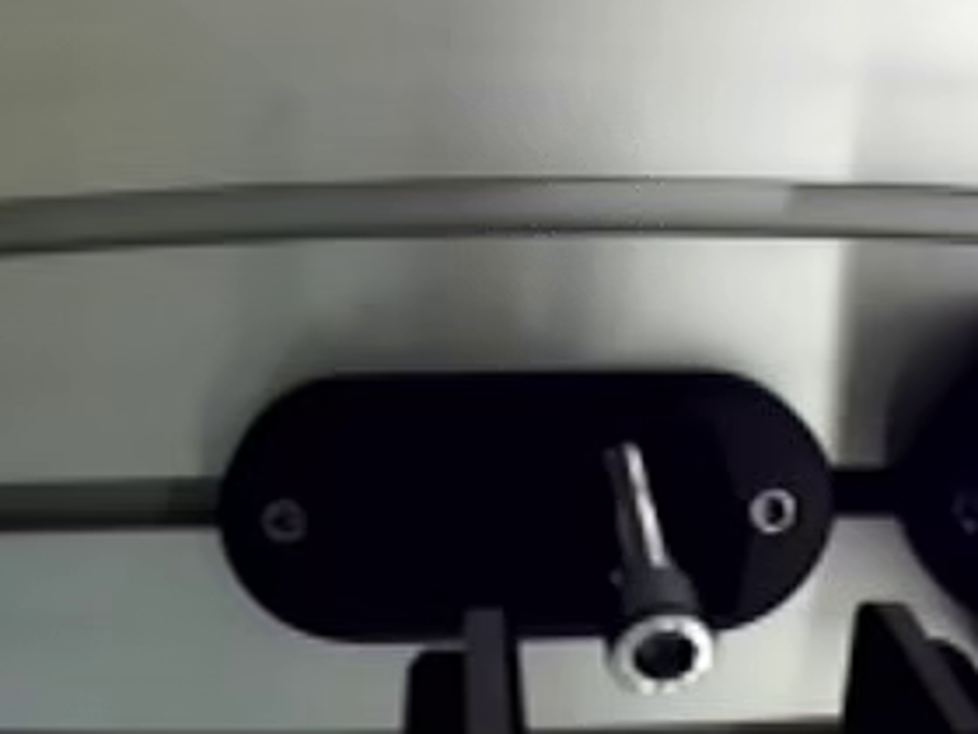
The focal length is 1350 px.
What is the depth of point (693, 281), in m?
0.22
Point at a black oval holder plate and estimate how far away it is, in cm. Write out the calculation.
Location: (417, 512)
Endpoints: (221, 510), (829, 503)
Span in pixels = sqrt((829 - 221)^2 + (510 - 503)^2) = 608 px
Real span ≈ 10.3 cm
Distance = focal length * real span / span in pixels = 1350 * 10.3 / 608 = 22.9 cm
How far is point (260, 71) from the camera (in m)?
0.21
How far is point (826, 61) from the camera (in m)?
0.21
